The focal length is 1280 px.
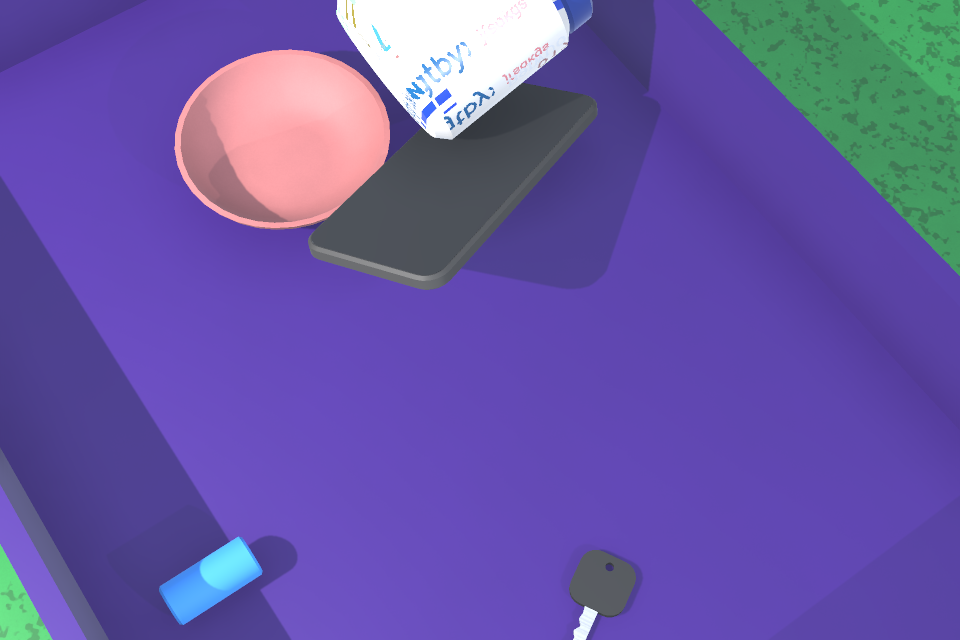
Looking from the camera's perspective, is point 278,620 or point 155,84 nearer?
point 278,620

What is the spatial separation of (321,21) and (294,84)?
2.18 inches

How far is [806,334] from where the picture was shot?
24.86 inches

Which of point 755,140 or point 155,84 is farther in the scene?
point 155,84

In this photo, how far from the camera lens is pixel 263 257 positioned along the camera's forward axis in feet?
2.119

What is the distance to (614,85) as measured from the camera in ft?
2.288

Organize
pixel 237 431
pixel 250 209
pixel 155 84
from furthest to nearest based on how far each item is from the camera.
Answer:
pixel 155 84, pixel 250 209, pixel 237 431

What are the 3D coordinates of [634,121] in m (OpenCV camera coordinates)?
(0.083, -0.107, 0.687)

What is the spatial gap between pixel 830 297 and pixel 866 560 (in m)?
0.135

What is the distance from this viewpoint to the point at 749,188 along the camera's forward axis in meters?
0.658

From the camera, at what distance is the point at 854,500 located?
593 millimetres

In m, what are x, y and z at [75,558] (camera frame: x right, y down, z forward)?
(-0.182, 0.107, 0.575)

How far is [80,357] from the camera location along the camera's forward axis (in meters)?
0.619

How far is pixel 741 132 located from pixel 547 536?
0.223 meters

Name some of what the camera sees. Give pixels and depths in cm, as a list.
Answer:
- cylinder [210, 580]: 55.2 cm
- key [600, 588]: 57.0 cm

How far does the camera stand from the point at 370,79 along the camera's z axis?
27.42 inches

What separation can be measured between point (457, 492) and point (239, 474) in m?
0.102

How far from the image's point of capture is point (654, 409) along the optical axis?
0.612 m
